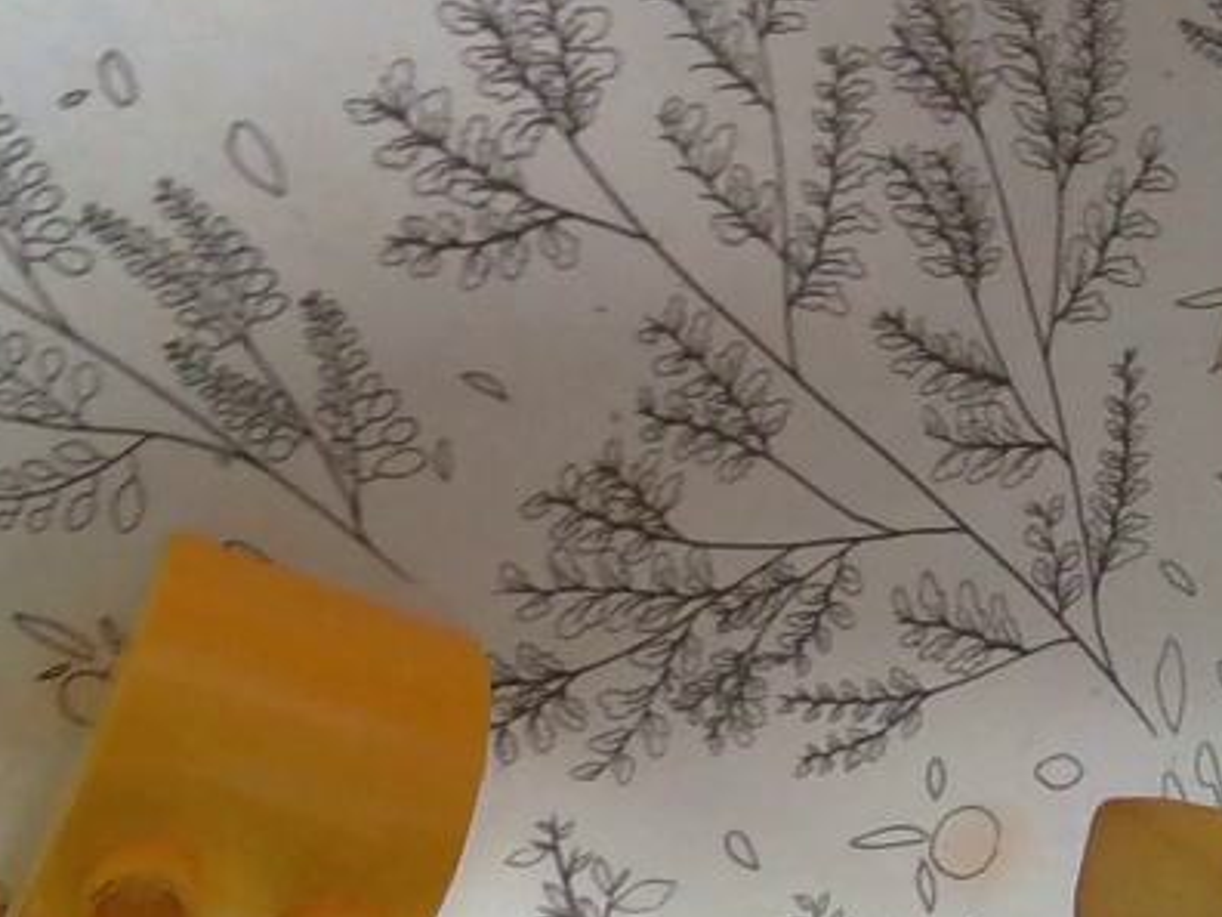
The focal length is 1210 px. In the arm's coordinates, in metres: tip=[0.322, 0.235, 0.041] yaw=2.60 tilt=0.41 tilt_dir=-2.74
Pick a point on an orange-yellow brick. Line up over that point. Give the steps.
Orange-yellow brick: at (254, 875)
Going straight down, the gripper lands at: (467, 741)
Gap right in the image ≈ -0.021 m
Gap up in the image ≈ -0.002 m
Image right, in the arm's axes = (cos(yaw), sin(yaw)) = (cos(2.60), sin(2.60)) = (-0.857, 0.516)
Image up, in the arm's axes = (-sin(yaw), cos(yaw)) = (-0.516, -0.857)
Move = gap right * image right + gap up * image up = -0.021 * (-0.857, 0.516) + (-0.002) * (-0.516, -0.857) = (0.019, -0.009) m
Target = tip + move = (0.322, 0.235) + (0.019, -0.009) = (0.341, 0.226) m
Distance to move = sqrt(0.019^2 + (-0.009)^2) = 0.021 m
Lined up before the move (within 0.02 m)? 0.021 >= 0.02, so no
